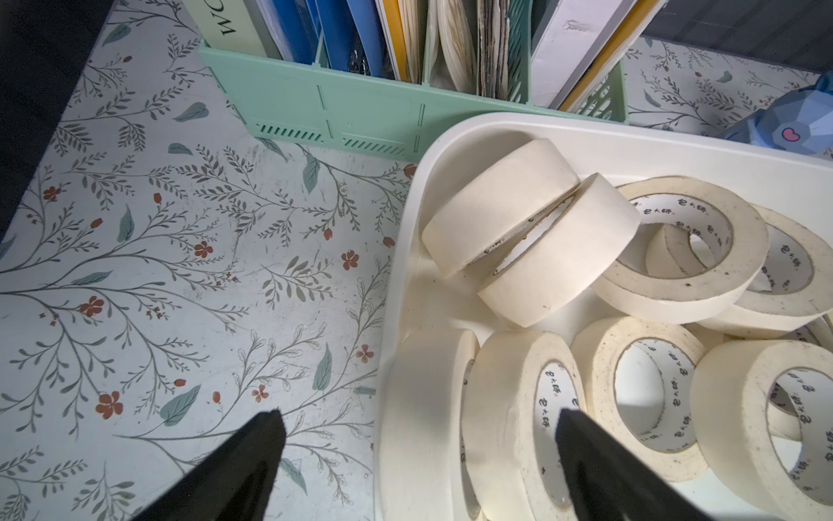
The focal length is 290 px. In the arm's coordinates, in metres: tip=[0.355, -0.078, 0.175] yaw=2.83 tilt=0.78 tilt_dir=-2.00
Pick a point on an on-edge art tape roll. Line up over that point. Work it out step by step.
On-edge art tape roll: at (525, 382)
Going straight down, the gripper lands at: (404, 401)
Gap right in the image ≈ 0.071 m
Gap up in the image ≈ 0.006 m
Image right, in the arm's axes = (cos(yaw), sin(yaw)) = (cos(2.83), sin(2.83)) = (-0.952, 0.307)
Image up, in the arm's axes = (-sin(yaw), cos(yaw)) = (-0.307, -0.952)
Move = gap right × image right + gap up × image up = 0.071 × (-0.952, 0.307) + 0.006 × (-0.307, -0.952) = (-0.069, 0.016) m
Goal = tip + move = (0.355, -0.078) + (-0.069, 0.016) = (0.286, -0.062) m
Length of the move = √((-0.069)² + 0.016²) = 0.071 m
Lined up already (within 0.02 m)? 0.071 ≥ 0.02, so no
